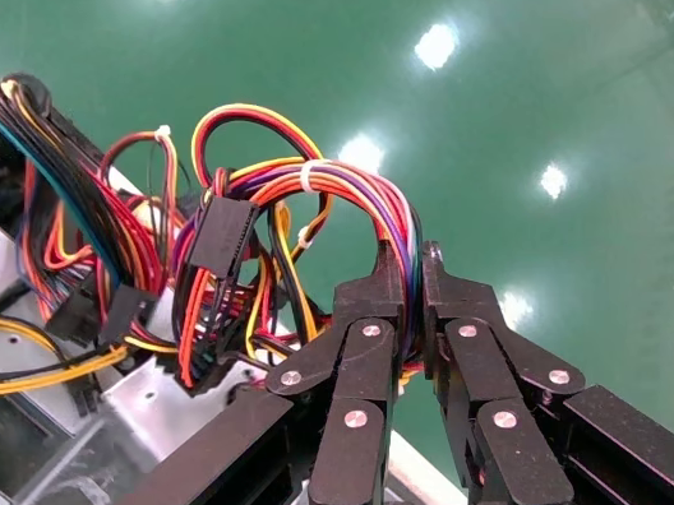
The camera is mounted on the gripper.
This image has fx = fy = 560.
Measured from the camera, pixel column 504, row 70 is 2.5 m away.
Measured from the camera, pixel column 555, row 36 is 2.9 m away.
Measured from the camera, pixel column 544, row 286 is 2.2 m away.
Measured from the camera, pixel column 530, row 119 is 2.5 m away.
